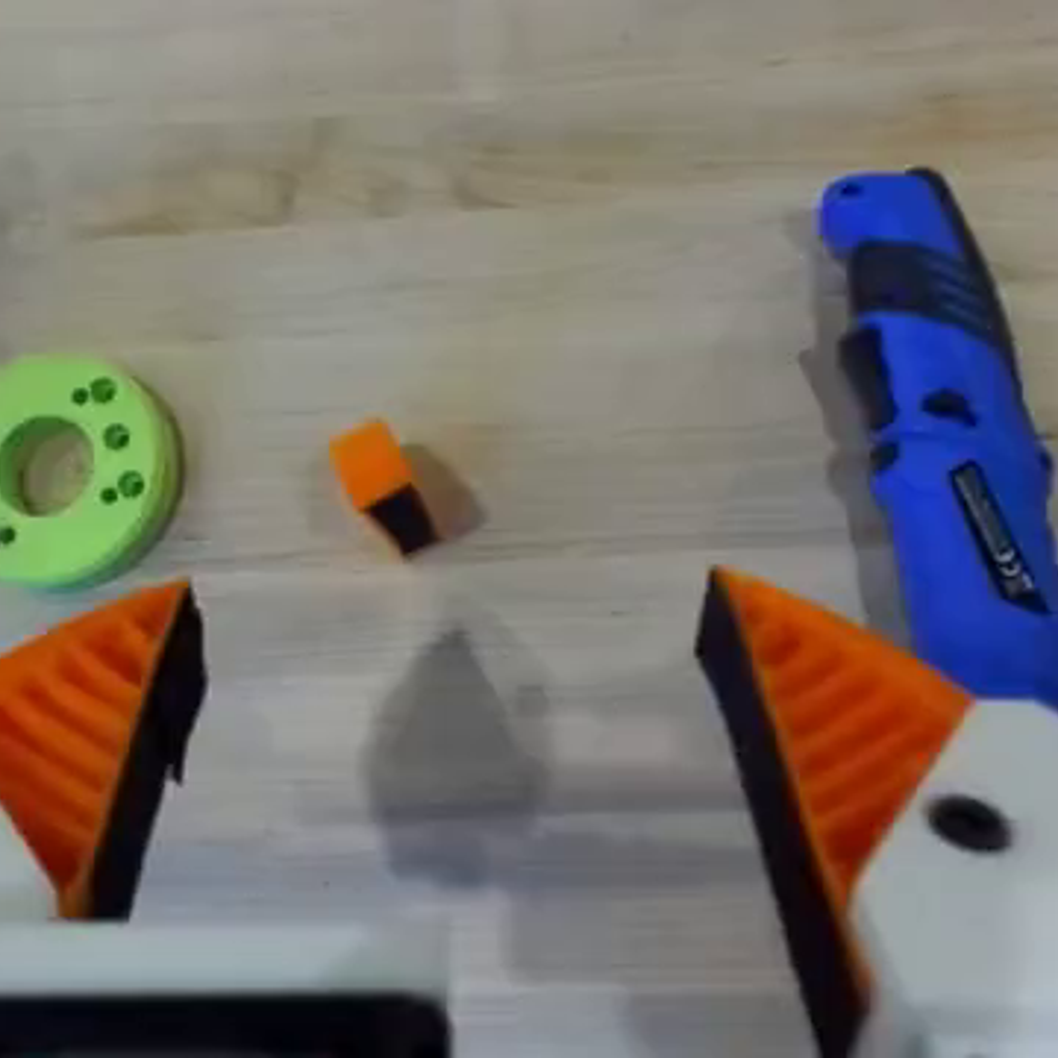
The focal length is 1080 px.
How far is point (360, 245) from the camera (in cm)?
41.9
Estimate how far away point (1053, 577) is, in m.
0.33
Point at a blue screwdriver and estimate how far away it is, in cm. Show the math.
Position in the image: (930, 354)
Edges: (874, 472), (1036, 432)
Size in pixels = sqrt((1036 - 874)^2 + (472 - 432)^2) = 167 px
Physical size ≈ 5.1 cm
Distance = focal length * physical size / size in pixels = 1080 * 5.1 / 167 = 33.0 cm
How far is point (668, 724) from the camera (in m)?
0.37
